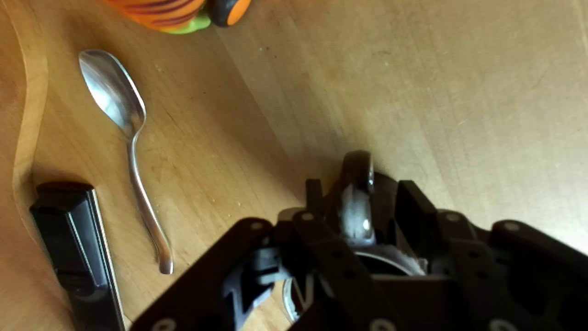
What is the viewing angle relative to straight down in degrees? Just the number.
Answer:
30
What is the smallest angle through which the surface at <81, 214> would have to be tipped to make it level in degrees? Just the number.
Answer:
75
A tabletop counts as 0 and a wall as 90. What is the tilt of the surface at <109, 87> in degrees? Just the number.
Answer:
11
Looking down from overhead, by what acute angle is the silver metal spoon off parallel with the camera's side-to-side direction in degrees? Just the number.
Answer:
88
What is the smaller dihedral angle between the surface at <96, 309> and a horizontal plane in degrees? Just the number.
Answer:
9
